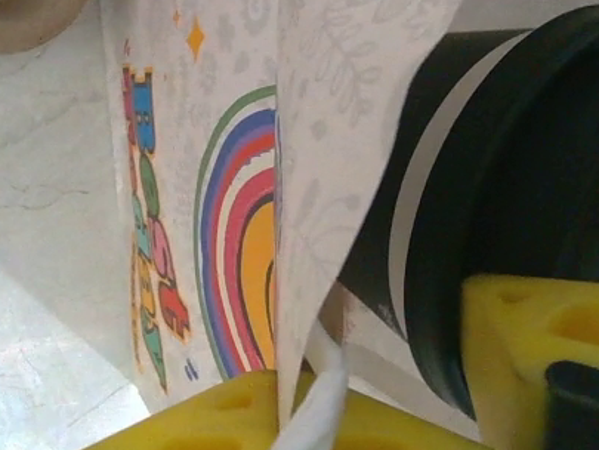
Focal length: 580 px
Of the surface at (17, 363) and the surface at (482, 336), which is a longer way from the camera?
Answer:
The surface at (17, 363)
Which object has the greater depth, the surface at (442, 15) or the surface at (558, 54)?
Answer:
The surface at (558, 54)
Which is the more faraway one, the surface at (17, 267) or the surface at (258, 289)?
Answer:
The surface at (17, 267)
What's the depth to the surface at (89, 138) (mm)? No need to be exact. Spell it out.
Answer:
Two hundred eighty-eight millimetres
